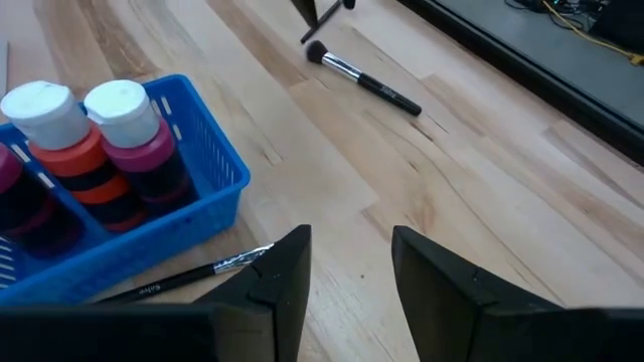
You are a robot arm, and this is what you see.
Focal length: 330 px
<question>Distance of the spot at pixel <558, 75> from the lens, in cm? Roughly is fine.</question>
<answer>By my estimate, the spot at pixel <558, 75> is 33 cm from the camera.</answer>
<question>Depth of the blue rack at <192, 208> from the viewer, in cm? Roughly is fine.</question>
<answer>The camera is separated from the blue rack at <192, 208> by 17 cm.</answer>
<question>How far is the spot at pixel <26, 106> from where the picture was taken, in cm? Roughly is fine.</question>
<answer>The camera's distance to the spot at pixel <26, 106> comes out to 15 cm.</answer>
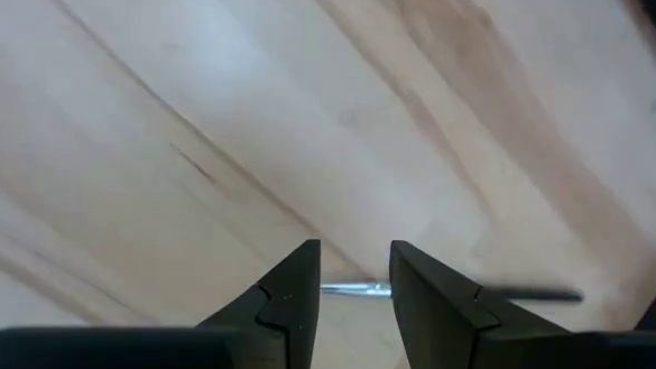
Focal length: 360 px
<question>Distance of the thin brush at <535, 294> from the lens, in cm? Roughly is fine.</question>
<answer>By my estimate, the thin brush at <535, 294> is 17 cm from the camera.</answer>
<question>Depth of the spot at pixel <216, 266> from the viewer, in cm? Roughly is fine.</question>
<answer>The camera is separated from the spot at pixel <216, 266> by 13 cm.</answer>
<question>How far is the spot at pixel <84, 176> from where the picture was taken, in cm? Roughly is fine.</question>
<answer>The camera's distance to the spot at pixel <84, 176> comes out to 11 cm.</answer>
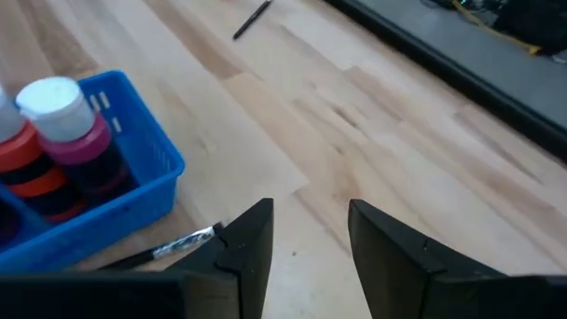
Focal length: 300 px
<question>Distance of the spot at pixel <5, 227> from the lens, in cm? Roughly is fine.</question>
<answer>By my estimate, the spot at pixel <5, 227> is 19 cm from the camera.</answer>
<question>Depth of the white cap at <64, 121> from the viewer, in cm? Roughly is fine.</question>
<answer>The camera is separated from the white cap at <64, 121> by 15 cm.</answer>
<question>How far is the basket at <145, 189> from where the picture was taken, in cm? Roughly is fine.</question>
<answer>The camera's distance to the basket at <145, 189> comes out to 17 cm.</answer>
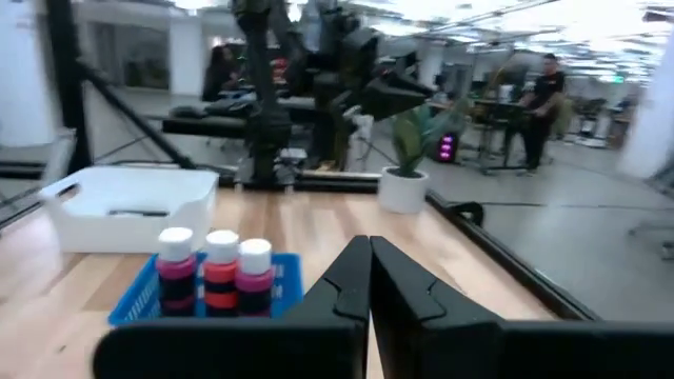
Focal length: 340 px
<question>Distance of the person at <544, 95> from the lens, in cm? Roughly is fine.</question>
<answer>By my estimate, the person at <544, 95> is 406 cm from the camera.</answer>
<question>Depth of the spot at pixel <560, 130> from the viewer, in cm? Roughly is fine.</question>
<answer>The camera is separated from the spot at pixel <560, 130> by 421 cm.</answer>
<question>How far is the spot at pixel <415, 101> from where the picture was taken, in cm? Roughly is fine.</question>
<answer>The camera's distance to the spot at pixel <415, 101> comes out to 47 cm.</answer>
